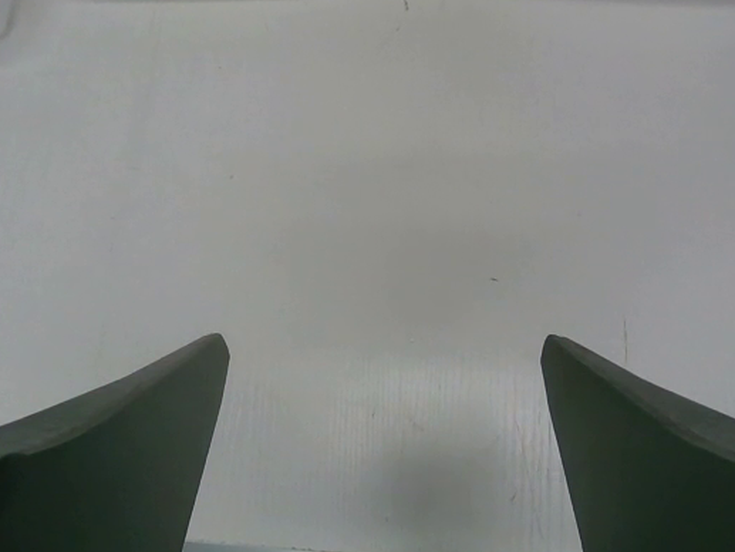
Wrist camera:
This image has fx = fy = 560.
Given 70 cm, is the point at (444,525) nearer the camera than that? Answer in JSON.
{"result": true}

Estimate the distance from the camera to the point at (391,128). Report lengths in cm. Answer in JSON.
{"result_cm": 42.5}

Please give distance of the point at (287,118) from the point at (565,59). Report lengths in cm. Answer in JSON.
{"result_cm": 22.2}

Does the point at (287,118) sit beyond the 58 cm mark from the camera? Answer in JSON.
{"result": false}

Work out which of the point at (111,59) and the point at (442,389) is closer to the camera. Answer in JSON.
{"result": "point at (442,389)"}

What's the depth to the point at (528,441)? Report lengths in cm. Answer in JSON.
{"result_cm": 35.0}

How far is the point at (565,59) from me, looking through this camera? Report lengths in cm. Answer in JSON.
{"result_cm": 42.2}

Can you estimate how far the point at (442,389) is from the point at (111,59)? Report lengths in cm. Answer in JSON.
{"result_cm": 39.7}

